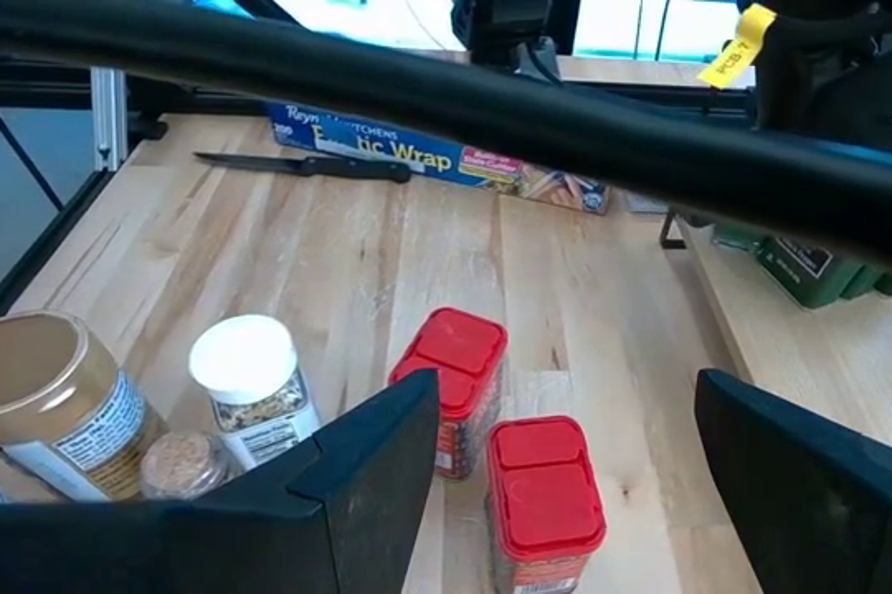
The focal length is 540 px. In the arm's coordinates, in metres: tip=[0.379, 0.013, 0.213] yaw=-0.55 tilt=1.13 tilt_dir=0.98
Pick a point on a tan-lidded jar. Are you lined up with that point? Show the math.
Tan-lidded jar: at (71, 421)
Spot straight below the gripper: below the picture
Offset right in the picture ≈ -0.201 m
Offset up in the picture ≈ 0.063 m
Picture right, in the arm's axes = (cos(yaw), sin(yaw)) = (cos(-0.55), sin(-0.55)) = (0.853, -0.523)
Picture up, in the arm's axes = (-sin(yaw), cos(yaw)) = (0.523, 0.853)
Move = offset right · picture right + offset up · picture up = -0.201 · (0.853, -0.523) + 0.063 · (0.523, 0.853) = (-0.139, 0.159) m
Target = tip + move = (0.379, 0.013) + (-0.139, 0.159) = (0.240, 0.172) m
Length of the move = √((-0.139)² + 0.159²) = 0.211 m
Lined up (within 0.02 m)? 0.211 ≥ 0.02, so no
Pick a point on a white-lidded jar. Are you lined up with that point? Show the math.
White-lidded jar: at (243, 353)
Spot straight below the gripper: below the picture
Offset right in the picture ≈ -0.131 m
Offset up in the picture ≈ 0.092 m
Picture right, in the arm's axes = (cos(yaw), sin(yaw)) = (cos(-0.55), sin(-0.55)) = (0.853, -0.523)
Picture up, in the arm's axes = (-sin(yaw), cos(yaw)) = (0.523, 0.853)
Move = offset right · picture right + offset up · picture up = -0.131 · (0.853, -0.523) + 0.092 · (0.523, 0.853) = (-0.064, 0.147) m
Target = tip + move = (0.379, 0.013) + (-0.064, 0.147) = (0.315, 0.160) m
Length of the move = √((-0.064)² + 0.147²) = 0.160 m
Lined up (within 0.02 m)? 0.160 ≥ 0.02, so no
